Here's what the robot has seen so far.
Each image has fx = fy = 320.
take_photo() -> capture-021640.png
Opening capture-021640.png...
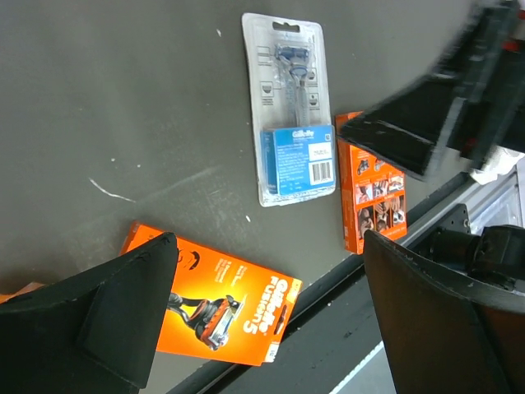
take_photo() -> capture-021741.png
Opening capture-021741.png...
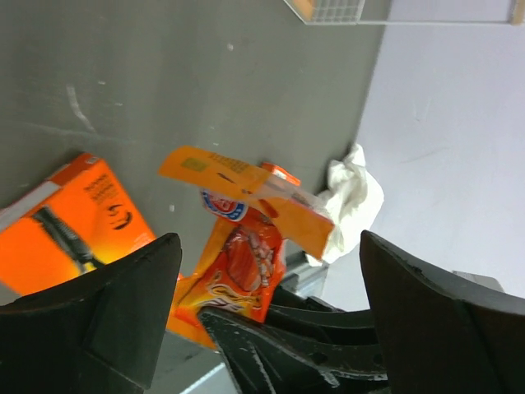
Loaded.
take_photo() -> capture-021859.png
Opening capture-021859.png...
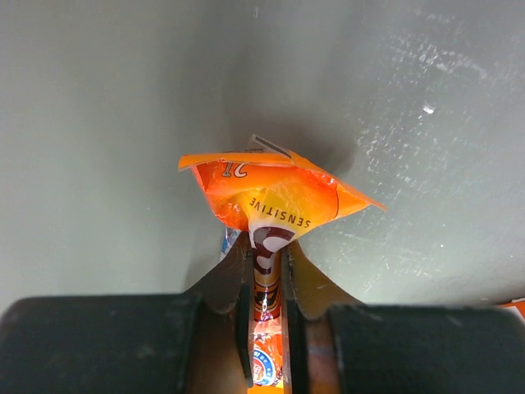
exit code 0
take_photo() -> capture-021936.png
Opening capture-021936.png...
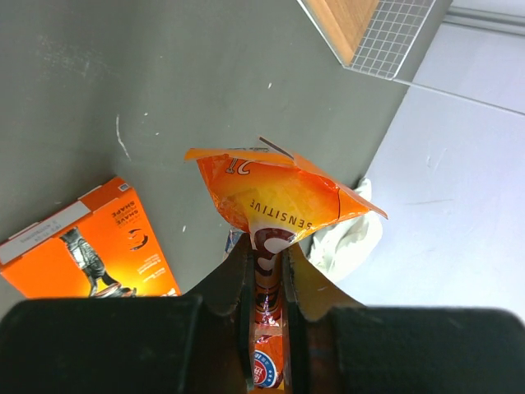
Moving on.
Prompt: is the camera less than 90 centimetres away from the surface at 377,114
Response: Yes.

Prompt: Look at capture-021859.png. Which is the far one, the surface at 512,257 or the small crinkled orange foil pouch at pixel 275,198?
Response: The surface at 512,257.

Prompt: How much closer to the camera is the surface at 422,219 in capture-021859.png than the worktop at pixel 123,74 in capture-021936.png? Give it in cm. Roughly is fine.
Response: 9 centimetres.

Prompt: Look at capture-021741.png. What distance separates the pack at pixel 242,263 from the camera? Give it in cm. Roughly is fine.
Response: 17 centimetres.

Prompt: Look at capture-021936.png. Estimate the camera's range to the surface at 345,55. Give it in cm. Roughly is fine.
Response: 44 centimetres.

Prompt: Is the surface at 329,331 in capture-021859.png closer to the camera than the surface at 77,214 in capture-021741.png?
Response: Yes.

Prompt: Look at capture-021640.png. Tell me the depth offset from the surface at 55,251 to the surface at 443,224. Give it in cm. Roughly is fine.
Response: 26 centimetres.

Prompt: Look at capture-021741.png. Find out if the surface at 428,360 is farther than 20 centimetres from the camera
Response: No.

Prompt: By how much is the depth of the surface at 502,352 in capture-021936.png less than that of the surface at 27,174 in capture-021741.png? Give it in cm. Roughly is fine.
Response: 19 centimetres.

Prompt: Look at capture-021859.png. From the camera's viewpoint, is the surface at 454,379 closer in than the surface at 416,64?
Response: Yes.

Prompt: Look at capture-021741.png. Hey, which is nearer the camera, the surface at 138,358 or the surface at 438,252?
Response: The surface at 138,358.

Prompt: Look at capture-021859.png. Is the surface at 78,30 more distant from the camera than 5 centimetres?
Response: Yes.

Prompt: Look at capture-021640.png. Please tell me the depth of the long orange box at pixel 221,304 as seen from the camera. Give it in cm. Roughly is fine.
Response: 31 centimetres.

